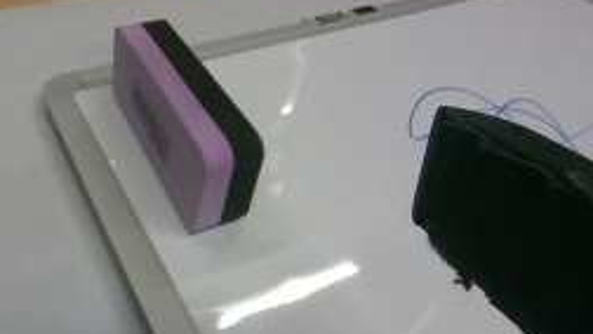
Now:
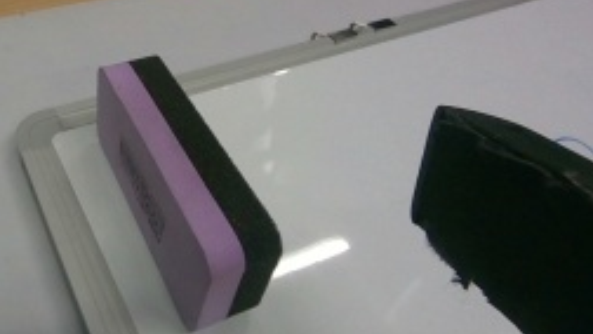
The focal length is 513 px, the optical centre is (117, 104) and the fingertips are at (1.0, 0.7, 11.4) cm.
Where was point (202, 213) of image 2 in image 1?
[200, 125]
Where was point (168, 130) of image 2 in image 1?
[173, 71]
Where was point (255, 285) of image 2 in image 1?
[244, 186]
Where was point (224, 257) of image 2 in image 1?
[217, 154]
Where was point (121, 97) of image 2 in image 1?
[134, 47]
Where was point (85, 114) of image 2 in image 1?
[103, 76]
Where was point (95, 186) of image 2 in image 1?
[111, 130]
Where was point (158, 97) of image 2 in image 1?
[166, 48]
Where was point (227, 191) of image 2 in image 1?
[220, 111]
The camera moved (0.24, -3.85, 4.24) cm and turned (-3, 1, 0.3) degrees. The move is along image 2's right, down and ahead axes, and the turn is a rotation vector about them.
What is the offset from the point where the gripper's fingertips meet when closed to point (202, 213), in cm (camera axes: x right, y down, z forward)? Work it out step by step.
In image 1: (200, 125)
Lens distortion: small
With the camera's turn undone = (200, 125) rotated by (3, -1, -0.3) degrees = (191, 98)
Parallax in y = 98 - 213 = -115 px
Pixels from centre = 98 - 104 = -6 px
Depth = (focal length × move down - pixels from centre × move ahead) / parallax = (513 × (-3.85) - (-6) × 4.24) / (-115) = (-1975.05 - (-25.44)) / (-115) = -1949.61 / (-115) = 17.0 cm
Right of the camera = (x - centre x) × depth / focal length = (202 - 117) × 17.0 / 513 = 2.8 cm
Down from the camera = (y - centre y) × depth / focal length = (213 - 104) × 17.0 / 513 = 3.6 cm
Offset = (right, down, depth) - fingertips = (2.8, 3.6, 17.0) - (1.0, 0.7, 11.4) = (1.8, 2.9, 5.6) cm
Between the fingers? no
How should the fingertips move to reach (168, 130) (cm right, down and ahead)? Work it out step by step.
In image 1: (173, 71)
Lens distortion: small
With the camera's turn undone = (173, 71) rotated by (3, -1, -0.3) degrees = (164, 44)
Parallax in y = 44 - 130 = -86 px
Pixels from centre = 44 - 104 = -60 px
Depth = (focal length × move down - pixels from centre × move ahead) / parallax = (513 × (-3.85) - (-60) × 4.24) / (-86) = (-1975.05 - (-254.4)) / (-86) = -1720.65 / (-86) = 20.0 cm
Right of the camera = (x - centre x) × depth / focal length = (168 - 117) × 20.0 / 513 = 2.0 cm
Down from the camera = (y - centre y) × depth / focal length = (130 - 104) × 20.0 / 513 = 1.0 cm
Offset = (right, down, depth) - fingertips = (2.0, 1.0, 20.0) - (1.0, 0.7, 11.4) = (1.0, 0.3, 8.6) cm
Between the fingers? no
